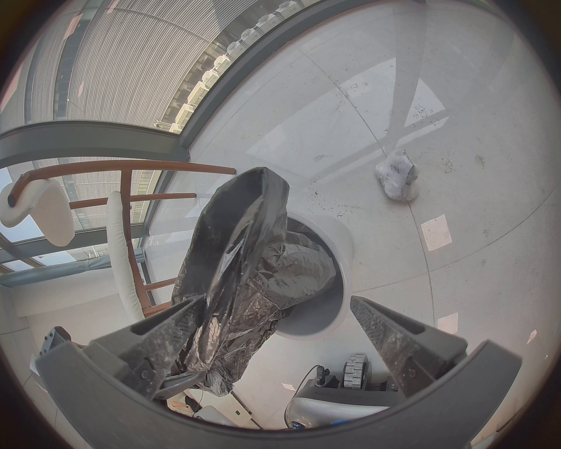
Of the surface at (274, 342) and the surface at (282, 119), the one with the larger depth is the surface at (274, 342).
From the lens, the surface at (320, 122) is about 15.2 inches away.
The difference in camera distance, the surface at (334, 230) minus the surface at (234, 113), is -6.0 inches.
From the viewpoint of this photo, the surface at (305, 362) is 19.7 inches away.
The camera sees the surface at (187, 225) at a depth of 34.0 inches.
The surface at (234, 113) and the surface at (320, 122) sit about 16.2 inches from each other.
